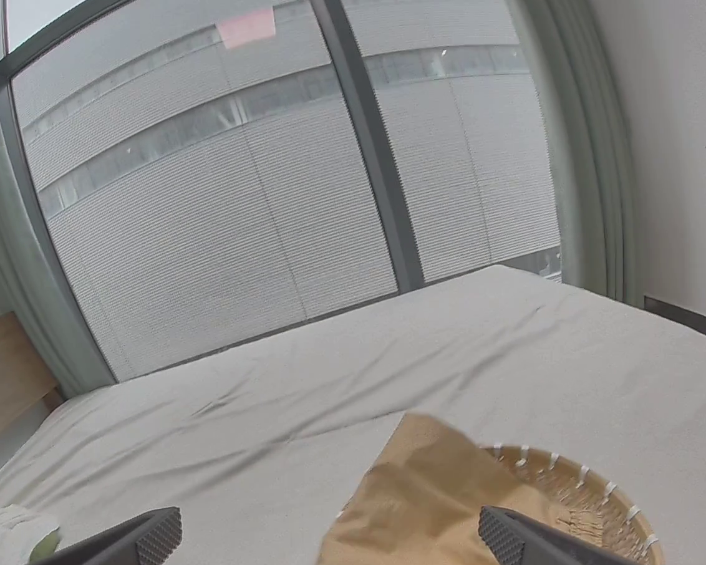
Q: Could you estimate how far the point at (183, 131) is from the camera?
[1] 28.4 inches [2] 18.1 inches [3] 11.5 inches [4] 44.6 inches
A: [4]
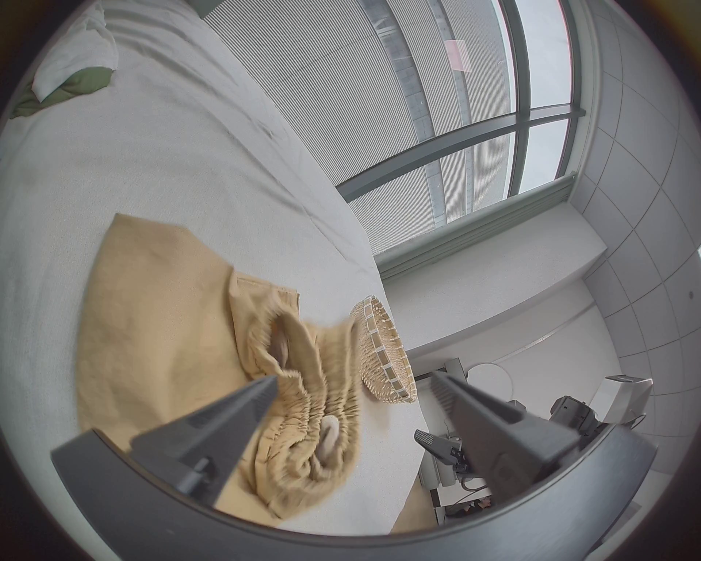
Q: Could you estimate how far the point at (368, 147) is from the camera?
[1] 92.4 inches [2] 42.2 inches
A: [2]
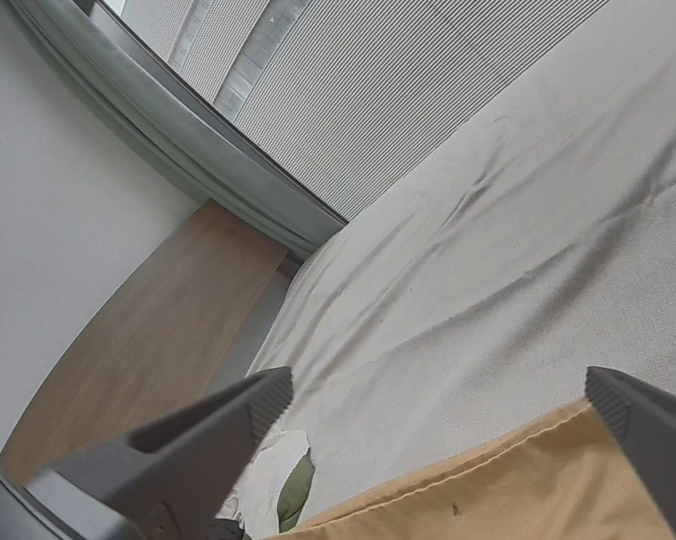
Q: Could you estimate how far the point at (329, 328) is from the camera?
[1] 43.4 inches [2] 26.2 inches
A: [2]
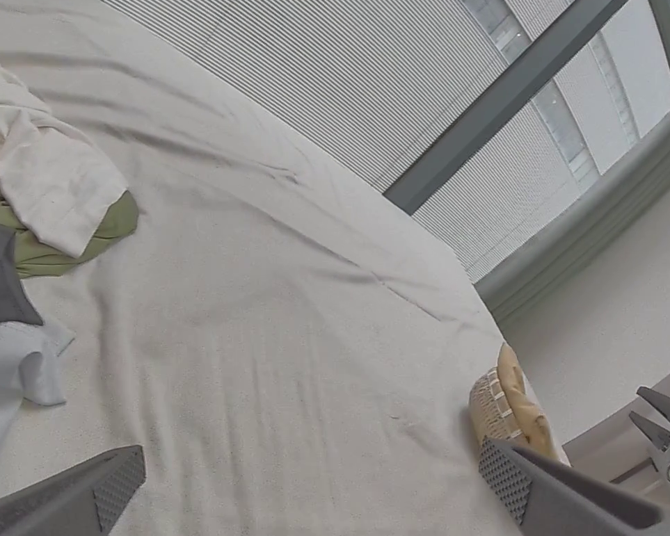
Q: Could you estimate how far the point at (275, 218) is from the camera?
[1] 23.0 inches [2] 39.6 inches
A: [1]
